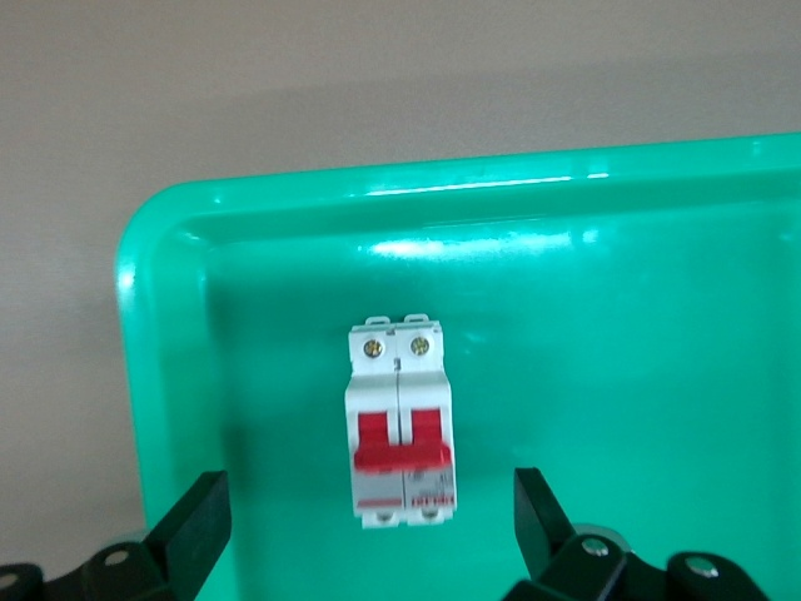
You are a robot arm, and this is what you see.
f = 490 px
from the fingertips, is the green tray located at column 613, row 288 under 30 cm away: yes
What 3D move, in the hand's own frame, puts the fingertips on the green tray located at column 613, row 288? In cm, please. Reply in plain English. The TCP reaches the green tray located at column 613, row 288 after a tool-frame translation of 10.8 cm to the right, 5.9 cm up and 6.4 cm forward.
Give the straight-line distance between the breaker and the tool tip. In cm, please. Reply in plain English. The Euclidean distance from the gripper fingertips to the breaker is 3.2 cm.
